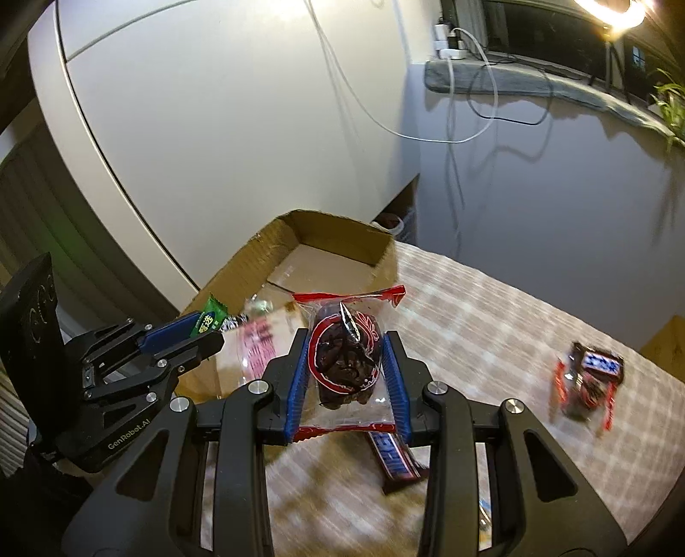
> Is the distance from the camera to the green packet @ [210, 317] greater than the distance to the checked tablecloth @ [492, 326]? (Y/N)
N.
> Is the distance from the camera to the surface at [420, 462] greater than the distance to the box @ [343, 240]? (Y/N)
N.
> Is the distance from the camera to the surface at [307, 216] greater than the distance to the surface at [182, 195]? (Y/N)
Y.
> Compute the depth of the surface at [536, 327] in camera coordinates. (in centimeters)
22.0
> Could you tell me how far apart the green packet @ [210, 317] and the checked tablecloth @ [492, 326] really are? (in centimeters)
26.1
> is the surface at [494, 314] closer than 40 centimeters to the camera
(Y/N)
Y.
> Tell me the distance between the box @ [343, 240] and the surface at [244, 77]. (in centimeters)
25.6
